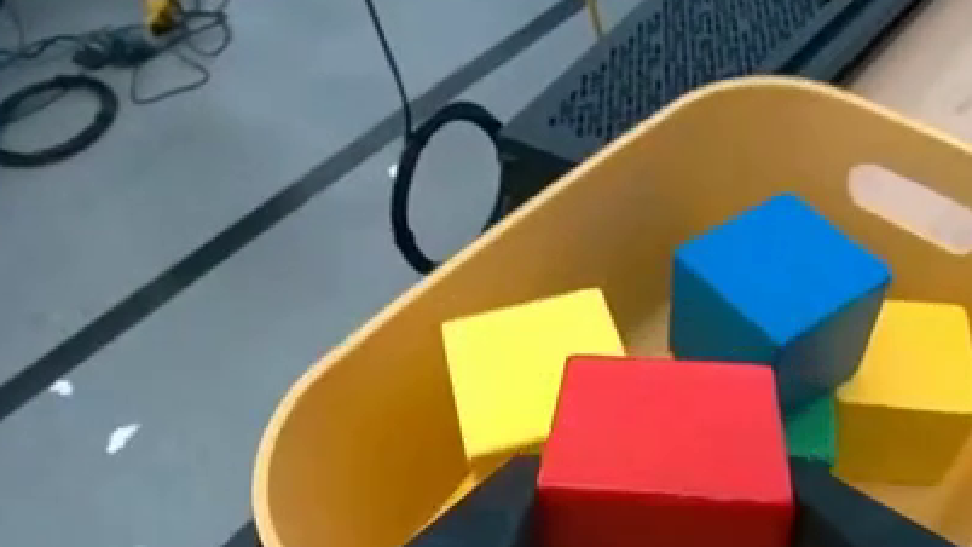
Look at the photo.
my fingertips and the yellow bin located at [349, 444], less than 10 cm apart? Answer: Yes.
